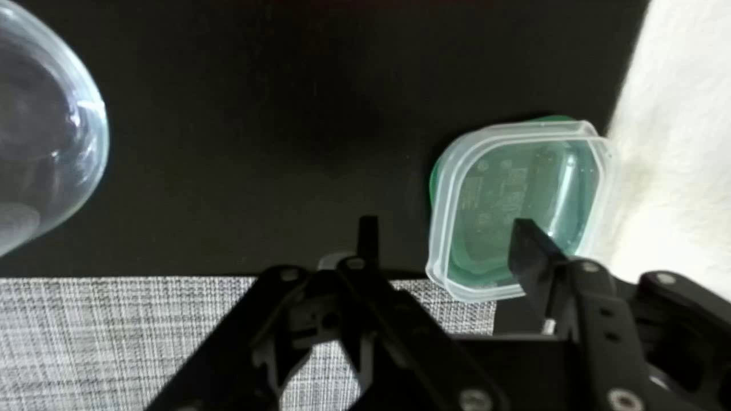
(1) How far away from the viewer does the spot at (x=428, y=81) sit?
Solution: Roughly 20.4 cm.
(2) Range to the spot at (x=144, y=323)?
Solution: Roughly 22.4 cm.
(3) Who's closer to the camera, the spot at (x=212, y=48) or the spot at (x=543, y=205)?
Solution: The spot at (x=212, y=48).
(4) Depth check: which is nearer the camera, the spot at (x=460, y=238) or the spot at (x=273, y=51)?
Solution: The spot at (x=273, y=51).
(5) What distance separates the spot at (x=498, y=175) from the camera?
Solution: Roughly 22.9 cm.
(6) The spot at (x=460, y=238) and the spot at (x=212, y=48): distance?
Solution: Roughly 15.9 cm.
